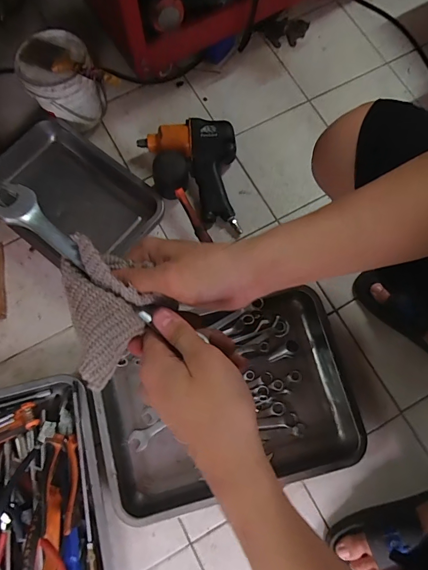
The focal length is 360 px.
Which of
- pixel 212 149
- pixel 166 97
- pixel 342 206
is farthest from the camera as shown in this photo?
pixel 166 97

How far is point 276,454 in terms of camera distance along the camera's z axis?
58.3 centimetres

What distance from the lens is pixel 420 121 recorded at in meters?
0.383

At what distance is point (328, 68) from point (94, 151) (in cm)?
53.0

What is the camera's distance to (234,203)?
0.705 m

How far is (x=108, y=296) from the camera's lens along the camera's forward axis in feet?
0.863

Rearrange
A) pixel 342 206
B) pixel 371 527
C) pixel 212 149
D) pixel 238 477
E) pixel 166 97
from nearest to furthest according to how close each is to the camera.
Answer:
pixel 238 477 < pixel 342 206 < pixel 371 527 < pixel 212 149 < pixel 166 97

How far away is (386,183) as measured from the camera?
0.299 meters

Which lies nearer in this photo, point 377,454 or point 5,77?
point 377,454

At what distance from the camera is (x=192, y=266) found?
0.266m

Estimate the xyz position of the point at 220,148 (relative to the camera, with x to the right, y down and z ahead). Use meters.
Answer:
(0.012, -0.255, 0.681)

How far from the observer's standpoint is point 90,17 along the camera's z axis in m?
0.760

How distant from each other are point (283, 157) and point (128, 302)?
1.897ft

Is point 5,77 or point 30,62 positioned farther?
point 5,77

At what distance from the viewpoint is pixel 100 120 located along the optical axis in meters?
0.731

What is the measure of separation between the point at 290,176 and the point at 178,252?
528mm

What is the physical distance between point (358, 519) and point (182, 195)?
0.598 metres

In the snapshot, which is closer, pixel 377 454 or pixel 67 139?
pixel 377 454

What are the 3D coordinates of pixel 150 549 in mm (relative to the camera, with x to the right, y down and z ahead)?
(-97, 404, 550)

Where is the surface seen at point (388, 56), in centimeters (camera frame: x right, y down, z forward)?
(38.1, -50.0, 80.5)

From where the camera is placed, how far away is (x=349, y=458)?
1.827 feet

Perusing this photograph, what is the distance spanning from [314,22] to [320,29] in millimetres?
20

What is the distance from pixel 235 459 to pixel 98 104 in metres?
0.725
